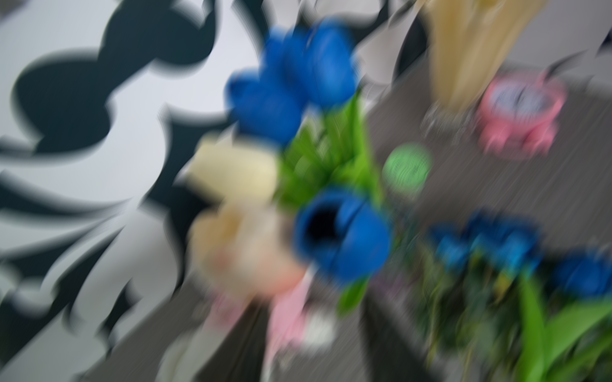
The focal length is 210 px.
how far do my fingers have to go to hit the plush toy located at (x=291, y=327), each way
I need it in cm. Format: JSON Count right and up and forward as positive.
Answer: {"right_cm": -3, "up_cm": -20, "forward_cm": 11}
